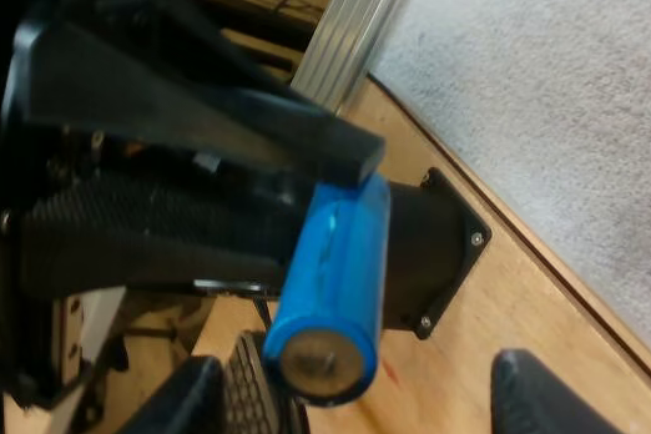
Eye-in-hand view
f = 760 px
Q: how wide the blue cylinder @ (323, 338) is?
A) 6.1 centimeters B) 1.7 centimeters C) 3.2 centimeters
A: B
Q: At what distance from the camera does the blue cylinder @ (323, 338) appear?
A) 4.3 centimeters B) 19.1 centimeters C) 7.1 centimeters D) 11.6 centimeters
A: D
